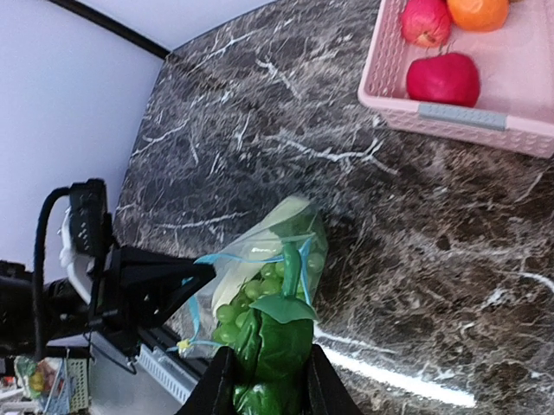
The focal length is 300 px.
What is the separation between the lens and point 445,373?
228 millimetres

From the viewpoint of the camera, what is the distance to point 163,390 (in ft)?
1.585

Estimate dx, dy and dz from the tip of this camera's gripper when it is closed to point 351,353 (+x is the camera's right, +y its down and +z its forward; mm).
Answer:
(92, 111, 204)

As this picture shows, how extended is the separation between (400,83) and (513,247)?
8.93 inches

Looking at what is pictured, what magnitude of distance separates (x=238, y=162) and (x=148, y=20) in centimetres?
60.7

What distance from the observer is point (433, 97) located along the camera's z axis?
0.779ft

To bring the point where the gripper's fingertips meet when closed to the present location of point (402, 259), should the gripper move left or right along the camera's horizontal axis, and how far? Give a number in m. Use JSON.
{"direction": "right", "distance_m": 0.141}

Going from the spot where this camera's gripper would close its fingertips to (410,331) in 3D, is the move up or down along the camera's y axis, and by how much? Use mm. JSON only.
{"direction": "down", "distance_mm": 75}

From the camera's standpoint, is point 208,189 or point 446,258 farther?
point 208,189

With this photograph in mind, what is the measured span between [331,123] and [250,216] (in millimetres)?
178

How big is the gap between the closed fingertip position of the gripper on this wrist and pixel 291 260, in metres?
0.037

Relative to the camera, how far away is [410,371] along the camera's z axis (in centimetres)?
25.0

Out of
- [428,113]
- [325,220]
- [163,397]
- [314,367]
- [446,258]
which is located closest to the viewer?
[314,367]

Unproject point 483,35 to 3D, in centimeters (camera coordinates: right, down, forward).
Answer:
(26.3, -21.2, 25.4)

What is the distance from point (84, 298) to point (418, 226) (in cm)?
32.3

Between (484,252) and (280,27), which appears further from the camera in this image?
(280,27)

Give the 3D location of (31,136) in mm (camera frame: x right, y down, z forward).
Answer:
(-642, -194, 607)

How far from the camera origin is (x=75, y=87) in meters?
0.683

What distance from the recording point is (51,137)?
653 millimetres

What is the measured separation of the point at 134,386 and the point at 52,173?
1.959 ft

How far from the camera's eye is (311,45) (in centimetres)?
44.0

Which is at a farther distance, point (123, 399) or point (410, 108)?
point (123, 399)

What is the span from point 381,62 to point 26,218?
2.847ft

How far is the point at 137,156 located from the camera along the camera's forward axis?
76.7cm

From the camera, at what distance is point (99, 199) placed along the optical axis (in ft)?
0.591

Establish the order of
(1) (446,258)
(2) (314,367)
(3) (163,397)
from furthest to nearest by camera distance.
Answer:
(3) (163,397) → (1) (446,258) → (2) (314,367)

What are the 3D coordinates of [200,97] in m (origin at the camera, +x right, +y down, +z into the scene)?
(-0.153, -0.247, 0.617)
